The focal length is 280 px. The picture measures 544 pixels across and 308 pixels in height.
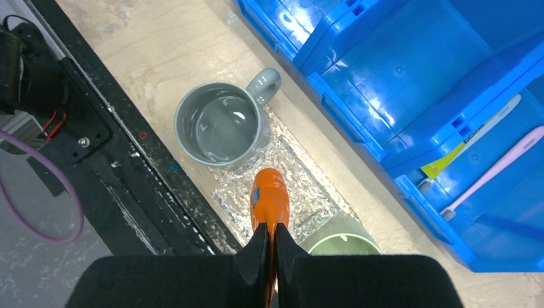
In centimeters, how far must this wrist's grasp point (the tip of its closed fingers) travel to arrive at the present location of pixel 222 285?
11.7

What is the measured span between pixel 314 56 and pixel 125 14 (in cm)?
28.0

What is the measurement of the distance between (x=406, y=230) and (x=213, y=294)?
0.39 meters

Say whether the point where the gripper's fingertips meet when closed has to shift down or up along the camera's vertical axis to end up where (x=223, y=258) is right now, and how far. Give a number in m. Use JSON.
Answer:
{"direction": "up", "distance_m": 0.024}

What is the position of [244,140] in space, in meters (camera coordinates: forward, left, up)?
(0.360, 0.042, 0.021)

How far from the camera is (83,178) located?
0.37 m

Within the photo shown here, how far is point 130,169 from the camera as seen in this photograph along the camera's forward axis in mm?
377

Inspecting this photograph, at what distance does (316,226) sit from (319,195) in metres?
0.05

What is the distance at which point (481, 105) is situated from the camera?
0.26m

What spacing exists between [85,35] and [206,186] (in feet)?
0.89

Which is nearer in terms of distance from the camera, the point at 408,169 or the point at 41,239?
the point at 408,169

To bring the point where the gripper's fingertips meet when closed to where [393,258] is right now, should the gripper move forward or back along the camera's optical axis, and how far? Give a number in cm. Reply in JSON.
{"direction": "back", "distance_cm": 11.2}

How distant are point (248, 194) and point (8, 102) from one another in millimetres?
273

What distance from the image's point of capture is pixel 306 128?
0.37 metres

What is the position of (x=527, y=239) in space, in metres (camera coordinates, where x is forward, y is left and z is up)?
(0.284, -0.259, -0.084)

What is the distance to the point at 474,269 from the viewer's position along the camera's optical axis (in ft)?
1.00

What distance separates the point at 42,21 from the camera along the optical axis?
0.39m

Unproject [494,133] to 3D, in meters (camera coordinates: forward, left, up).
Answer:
(0.363, -0.287, 0.031)

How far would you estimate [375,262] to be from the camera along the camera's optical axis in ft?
0.11

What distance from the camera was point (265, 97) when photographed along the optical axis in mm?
340

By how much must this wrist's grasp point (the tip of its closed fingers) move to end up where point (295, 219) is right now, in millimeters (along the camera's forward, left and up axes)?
(222, -27, -46)

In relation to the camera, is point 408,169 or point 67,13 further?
point 67,13

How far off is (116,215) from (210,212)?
0.414 ft

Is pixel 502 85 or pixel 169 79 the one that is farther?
pixel 169 79

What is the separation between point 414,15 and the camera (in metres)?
0.37
